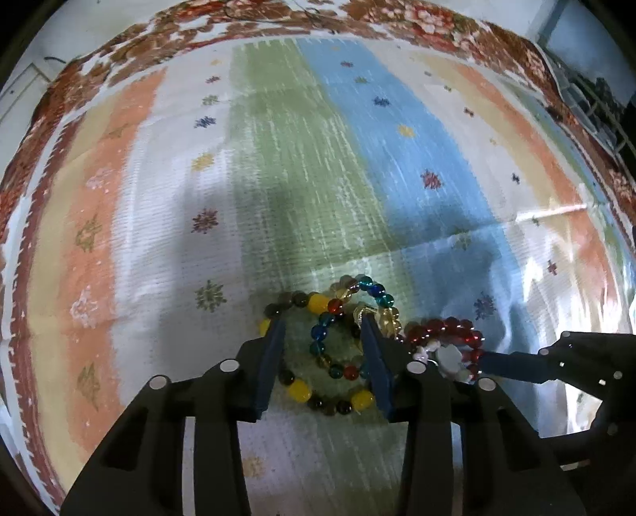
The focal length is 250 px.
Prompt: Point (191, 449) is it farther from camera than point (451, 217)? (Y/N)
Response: N

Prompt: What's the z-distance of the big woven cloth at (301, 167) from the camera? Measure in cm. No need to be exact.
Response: 19 cm

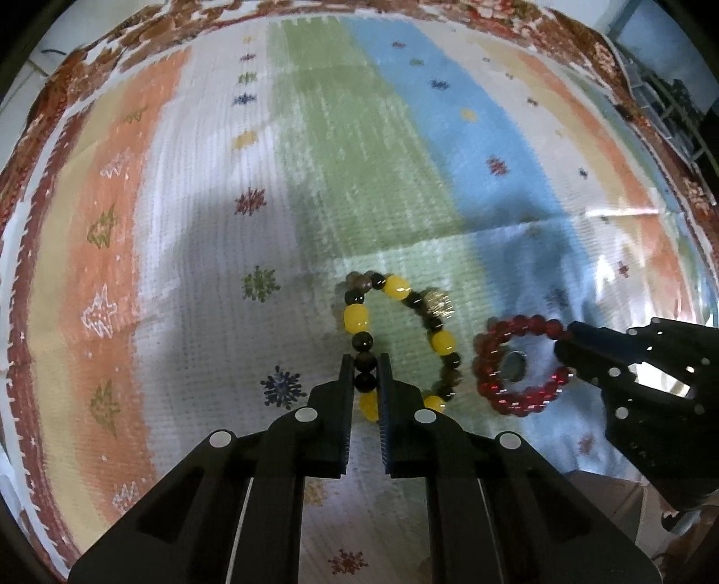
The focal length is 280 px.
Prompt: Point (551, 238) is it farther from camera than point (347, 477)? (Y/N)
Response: Y

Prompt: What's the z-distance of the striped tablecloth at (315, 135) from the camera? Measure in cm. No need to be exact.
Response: 18 cm

